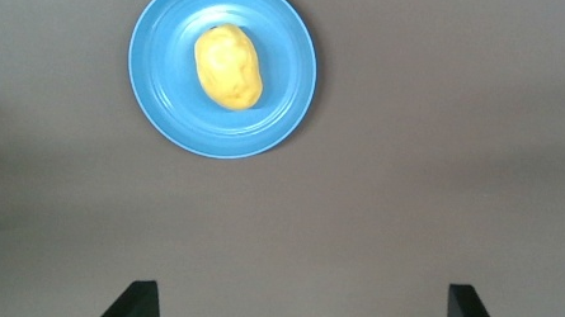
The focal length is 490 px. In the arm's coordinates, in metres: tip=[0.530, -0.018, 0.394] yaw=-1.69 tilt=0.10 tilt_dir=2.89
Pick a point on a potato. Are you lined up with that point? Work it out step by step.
Potato: pixel (229, 75)
Where the gripper would land: (332, 95)
Error right in the image ≈ -0.102 m
Error up in the image ≈ 0.029 m
Image right, in the arm's axes = (cos(yaw), sin(yaw)) = (cos(-1.69), sin(-1.69)) = (-0.119, -0.993)
Image up, in the arm's axes = (-sin(yaw), cos(yaw)) = (0.993, -0.119)
Move = error right · image right + error up · image up = -0.102 · (-0.119, -0.993) + 0.029 · (0.993, -0.119) = (0.041, 0.098) m
Goal = tip + move = (0.530, -0.018) + (0.041, 0.098) = (0.571, 0.080) m
Length of the move = √(0.041² + 0.098²) = 0.106 m
Lined up (within 0.02 m)? 0.106 ≥ 0.02, so no
